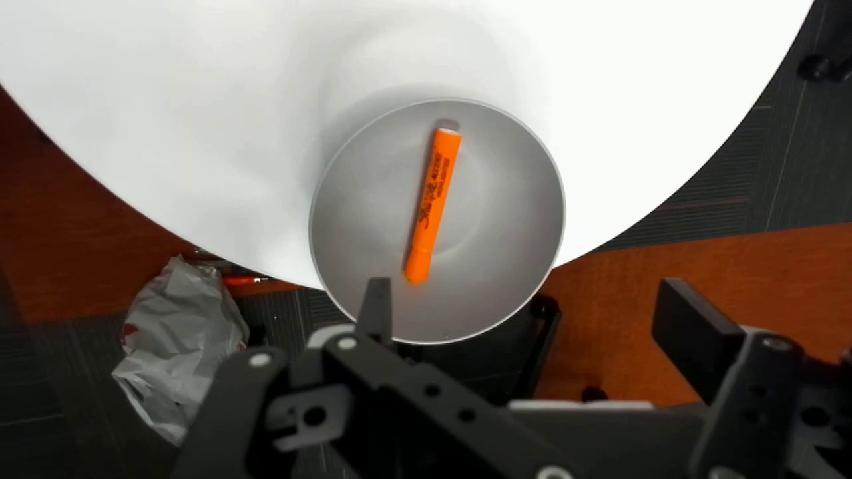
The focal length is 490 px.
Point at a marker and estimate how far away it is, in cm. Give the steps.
Position in the image: (431, 206)
Opposite edges: (415, 284), (449, 130)
Apparent span = sqrt((449 - 415)**2 + (284 - 130)**2) = 158 px
True span ~ 12.0 cm
Distance from the camera = focal length * true span / apparent span = 490 * 12.0 / 158 = 37.2 cm
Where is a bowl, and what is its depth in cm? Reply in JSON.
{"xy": [518, 219], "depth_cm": 37.4}
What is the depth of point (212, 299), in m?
1.07
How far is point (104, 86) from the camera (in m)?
0.30
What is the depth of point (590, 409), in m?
0.10
